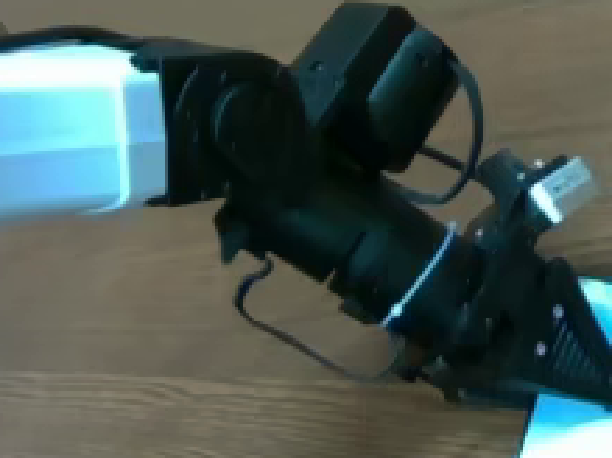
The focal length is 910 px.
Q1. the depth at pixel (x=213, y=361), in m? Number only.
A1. 0.658

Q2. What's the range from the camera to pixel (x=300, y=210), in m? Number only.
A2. 0.411

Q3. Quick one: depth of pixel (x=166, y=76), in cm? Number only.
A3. 35.6

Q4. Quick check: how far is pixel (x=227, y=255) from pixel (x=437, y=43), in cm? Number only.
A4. 14.0

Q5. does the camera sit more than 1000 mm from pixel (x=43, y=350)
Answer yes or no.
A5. No

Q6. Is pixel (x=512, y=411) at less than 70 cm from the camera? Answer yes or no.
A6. Yes

